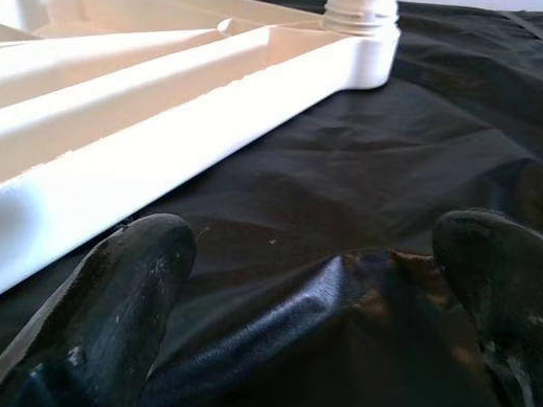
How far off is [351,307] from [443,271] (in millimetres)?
30

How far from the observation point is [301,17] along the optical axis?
0.26m

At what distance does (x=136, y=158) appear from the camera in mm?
141

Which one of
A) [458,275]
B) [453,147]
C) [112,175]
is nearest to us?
[458,275]

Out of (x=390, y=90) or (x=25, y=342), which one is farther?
(x=390, y=90)

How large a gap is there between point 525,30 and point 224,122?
0.35 m

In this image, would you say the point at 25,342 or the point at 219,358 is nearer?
the point at 25,342

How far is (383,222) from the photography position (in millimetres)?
147

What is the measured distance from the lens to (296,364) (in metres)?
0.11

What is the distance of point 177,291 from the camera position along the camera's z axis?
0.09 metres

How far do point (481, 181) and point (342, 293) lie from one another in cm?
8.8

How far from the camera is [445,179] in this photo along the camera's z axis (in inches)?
6.73

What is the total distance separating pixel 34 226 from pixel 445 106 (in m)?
0.22

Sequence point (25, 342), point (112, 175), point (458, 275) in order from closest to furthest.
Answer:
point (25, 342) → point (458, 275) → point (112, 175)

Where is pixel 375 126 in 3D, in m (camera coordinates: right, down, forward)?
(0.055, -0.042, 0.223)

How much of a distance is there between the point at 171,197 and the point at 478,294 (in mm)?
113

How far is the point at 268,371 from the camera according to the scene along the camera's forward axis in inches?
4.12

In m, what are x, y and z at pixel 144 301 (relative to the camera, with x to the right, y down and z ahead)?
(-0.021, 0.017, 0.072)

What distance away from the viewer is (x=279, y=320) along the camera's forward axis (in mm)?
111

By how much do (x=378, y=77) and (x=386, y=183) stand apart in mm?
110

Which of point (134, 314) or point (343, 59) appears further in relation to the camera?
point (343, 59)

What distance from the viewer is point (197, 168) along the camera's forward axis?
16.6 centimetres

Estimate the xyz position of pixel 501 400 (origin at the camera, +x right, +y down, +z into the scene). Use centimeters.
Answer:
(5.0, 4.2, 9.0)
